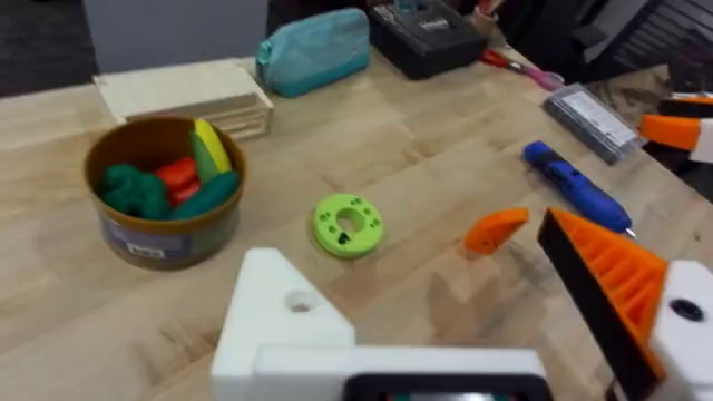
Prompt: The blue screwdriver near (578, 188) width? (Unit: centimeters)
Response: 4.7 cm.

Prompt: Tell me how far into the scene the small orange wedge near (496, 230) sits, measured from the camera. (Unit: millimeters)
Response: 514 mm.

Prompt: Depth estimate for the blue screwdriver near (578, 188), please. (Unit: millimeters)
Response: 658 mm.

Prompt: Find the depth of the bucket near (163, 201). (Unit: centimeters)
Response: 38.0 cm.

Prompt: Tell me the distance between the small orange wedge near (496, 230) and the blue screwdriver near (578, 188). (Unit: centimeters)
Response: 24.1 cm.

